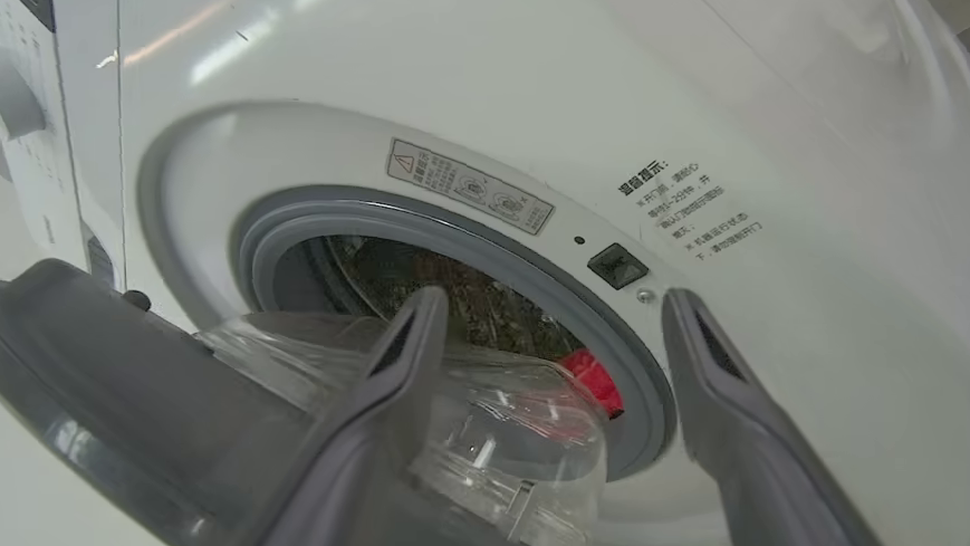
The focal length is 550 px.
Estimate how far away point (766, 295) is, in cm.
21.1
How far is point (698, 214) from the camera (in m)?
0.195
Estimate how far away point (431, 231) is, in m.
0.282
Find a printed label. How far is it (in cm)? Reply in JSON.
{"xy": [431, 170], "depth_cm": 25.4}
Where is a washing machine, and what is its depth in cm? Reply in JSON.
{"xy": [476, 53], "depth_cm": 17.9}
